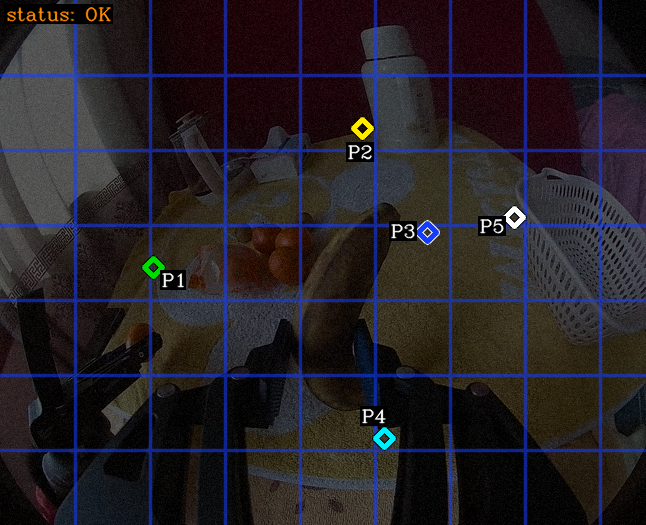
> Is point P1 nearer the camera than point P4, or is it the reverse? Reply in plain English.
Point P1 and point P4 differ in depth, and the closer of them is point P4.
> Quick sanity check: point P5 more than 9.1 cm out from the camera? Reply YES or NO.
YES
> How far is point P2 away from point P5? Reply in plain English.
The distance separating point P2 and point P5 is roughly 66.8 cm.
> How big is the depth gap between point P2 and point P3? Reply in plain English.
From the viewpoint, point P2 is farther than point P3 by approximately 49.3 cm.
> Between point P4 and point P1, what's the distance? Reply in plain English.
Straight-line distance, point P4 to point P1: 44.0 cm.
